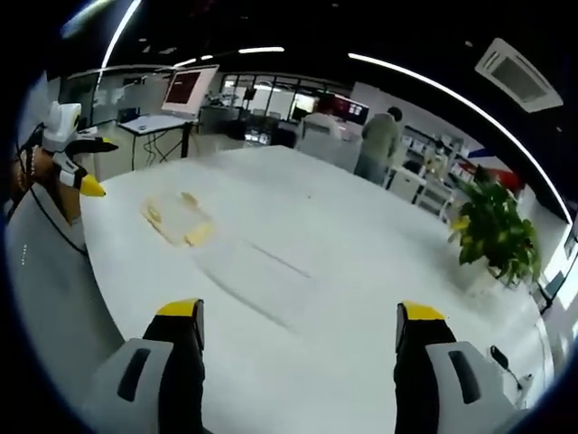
1. Depth reading at the spot at (206,205)? I need it in inches. Answer in JSON.
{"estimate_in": 16.3}
2. How far is the spot at (176,182) from where the picture was taken? I need it in inches. Answer in JSON.
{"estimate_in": 18.4}
3. Say whether the spot at (341,256) is located less than 7 inches from the camera that shot this. Answer in JSON.
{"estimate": false}
